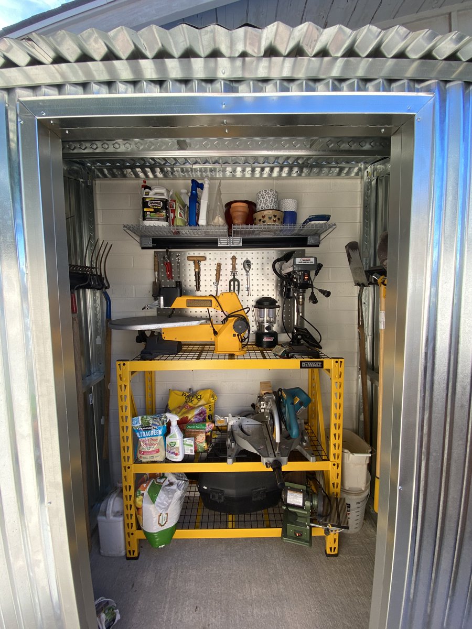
the yellow scroll saw at [191, 326] camera range: 1.6 metres
the plastic storage bin at [112, 525] camera range: 1.5 metres
the miter saw at [271, 429] camera range: 1.6 metres
